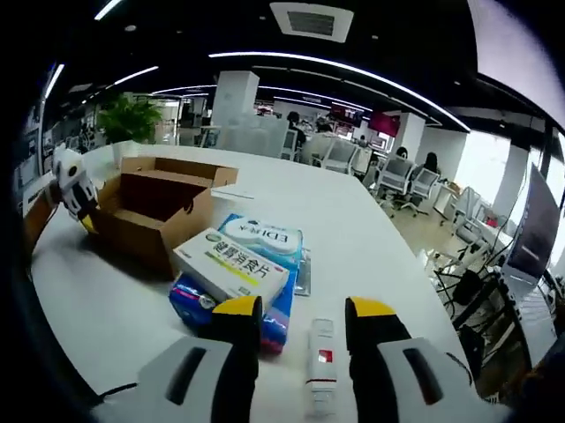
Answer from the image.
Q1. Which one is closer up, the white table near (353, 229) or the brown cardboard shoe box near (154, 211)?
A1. The brown cardboard shoe box

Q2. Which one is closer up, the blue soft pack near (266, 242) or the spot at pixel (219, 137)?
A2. The blue soft pack near (266, 242)

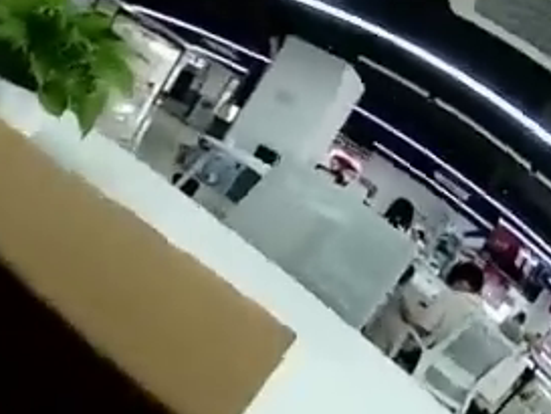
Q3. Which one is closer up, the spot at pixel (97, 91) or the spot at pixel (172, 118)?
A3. The spot at pixel (97, 91)

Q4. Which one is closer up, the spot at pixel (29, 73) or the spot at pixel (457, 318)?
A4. The spot at pixel (29, 73)

